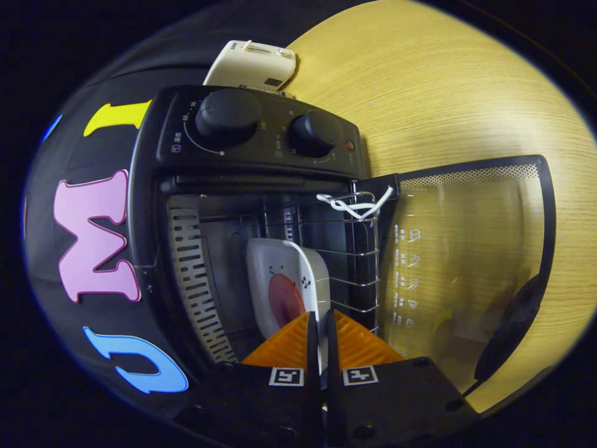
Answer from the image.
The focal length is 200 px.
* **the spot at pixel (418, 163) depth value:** 14.6cm
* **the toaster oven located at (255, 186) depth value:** 11.9cm
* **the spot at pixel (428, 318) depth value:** 14.1cm
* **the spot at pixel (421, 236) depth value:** 15.0cm
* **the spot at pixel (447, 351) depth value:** 11.7cm
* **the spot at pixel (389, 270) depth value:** 17.9cm
